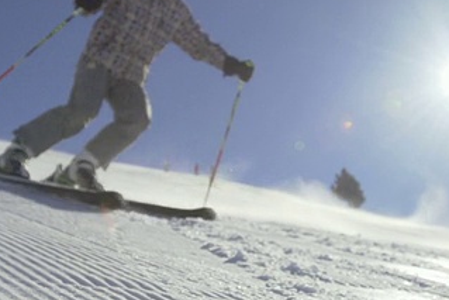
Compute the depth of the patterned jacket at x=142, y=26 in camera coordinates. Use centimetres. Depth: 395.8 centimetres.
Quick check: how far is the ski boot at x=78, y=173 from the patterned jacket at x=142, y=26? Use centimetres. 100.0 centimetres
